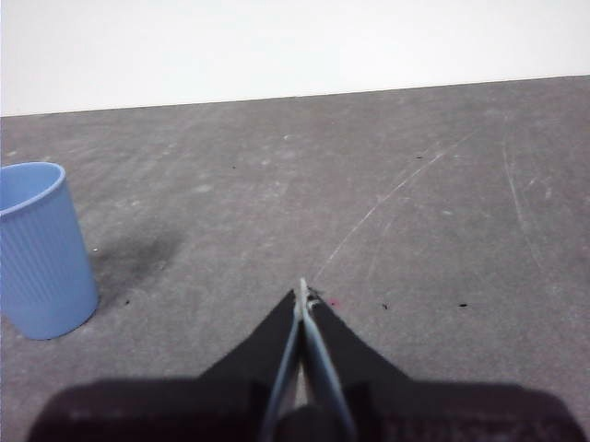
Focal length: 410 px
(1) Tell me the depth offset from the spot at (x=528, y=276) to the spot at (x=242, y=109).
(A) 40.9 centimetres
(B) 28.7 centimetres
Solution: (A) 40.9 centimetres
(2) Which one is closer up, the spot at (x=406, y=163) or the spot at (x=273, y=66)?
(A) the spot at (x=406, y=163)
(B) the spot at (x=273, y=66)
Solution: (A) the spot at (x=406, y=163)
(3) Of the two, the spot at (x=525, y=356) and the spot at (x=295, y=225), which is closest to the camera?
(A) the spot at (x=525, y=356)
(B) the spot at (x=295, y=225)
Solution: (A) the spot at (x=525, y=356)
